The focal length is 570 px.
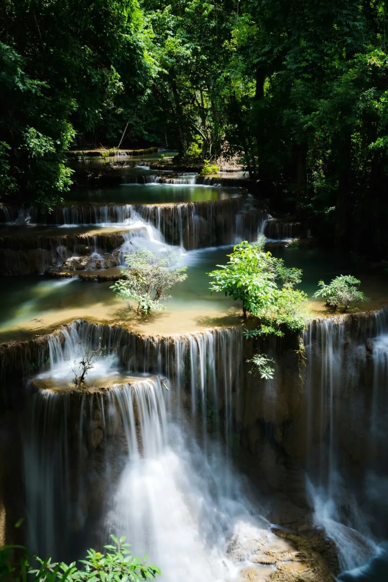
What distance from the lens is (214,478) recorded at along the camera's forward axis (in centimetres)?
917

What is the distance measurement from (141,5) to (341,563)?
21183 mm

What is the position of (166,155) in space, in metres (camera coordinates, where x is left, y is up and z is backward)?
(1.48, 7.31, -30.92)

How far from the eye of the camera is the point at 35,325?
9768mm

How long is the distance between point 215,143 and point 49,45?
579 inches

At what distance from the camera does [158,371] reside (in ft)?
29.6

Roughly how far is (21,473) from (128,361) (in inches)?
90.2

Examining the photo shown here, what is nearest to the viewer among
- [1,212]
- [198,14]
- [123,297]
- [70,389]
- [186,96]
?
[70,389]

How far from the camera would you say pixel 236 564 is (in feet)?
27.4

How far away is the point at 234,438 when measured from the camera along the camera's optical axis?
9450mm

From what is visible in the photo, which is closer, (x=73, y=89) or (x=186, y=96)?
(x=73, y=89)

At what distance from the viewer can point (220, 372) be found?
9276mm

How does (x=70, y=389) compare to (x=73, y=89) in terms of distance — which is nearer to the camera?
(x=70, y=389)

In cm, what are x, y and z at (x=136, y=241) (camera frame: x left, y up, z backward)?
(142, 120, -1400)

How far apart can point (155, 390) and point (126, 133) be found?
96.5 ft

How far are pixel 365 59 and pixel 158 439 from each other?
29.0 feet

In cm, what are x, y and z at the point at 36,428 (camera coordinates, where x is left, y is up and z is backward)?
(228, -200, -825)

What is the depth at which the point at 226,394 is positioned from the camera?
9.37m

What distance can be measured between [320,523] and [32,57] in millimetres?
10601

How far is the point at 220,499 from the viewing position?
904 centimetres

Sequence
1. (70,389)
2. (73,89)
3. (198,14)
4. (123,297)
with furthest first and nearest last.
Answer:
(198,14) > (73,89) > (123,297) > (70,389)

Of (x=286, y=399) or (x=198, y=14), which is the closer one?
(x=286, y=399)

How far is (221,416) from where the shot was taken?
30.8ft
